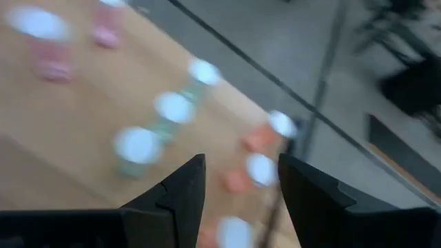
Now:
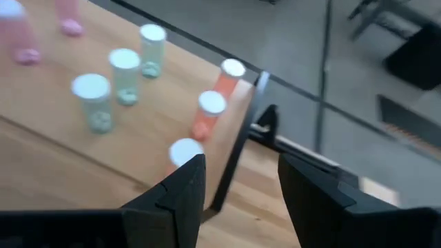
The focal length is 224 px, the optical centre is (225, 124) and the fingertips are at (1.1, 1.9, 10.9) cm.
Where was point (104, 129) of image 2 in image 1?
[134, 176]
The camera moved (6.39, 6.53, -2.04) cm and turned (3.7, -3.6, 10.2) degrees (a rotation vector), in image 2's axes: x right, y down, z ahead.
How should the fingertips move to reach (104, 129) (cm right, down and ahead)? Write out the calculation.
Match in image 1: (134, 176)
Lens distortion: small
Corrected for the turn = (134, 176) rotated by (-3.7, 3.6, -10.2) degrees = (160, 204)
Shift in y = 204 - 129 = 75 px
Pixels from centre = 204 - 124 = 80 px
Depth = (focal length · move down - pixels from centre · move ahead) / shift = (224 · 6.53 - 80 · (-2.04)) / 75 = (1462.72 - (-163.2)) / 75 = 1625.92 / 75 = 21.7 cm
Right of the camera = (x - centre x) · depth / focal length = (104 - 225) · 21.7 / 224 = -11.7 cm
Down from the camera = (y - centre y) · depth / focal length = (129 - 124) · 21.7 / 224 = 0.5 cm
Offset = (right, down, depth) - fingertips = (-11.7, 0.5, 21.7) - (1.1, 1.9, 10.9) = (-12.8, -1.4, 10.8) cm
Between the fingers? no
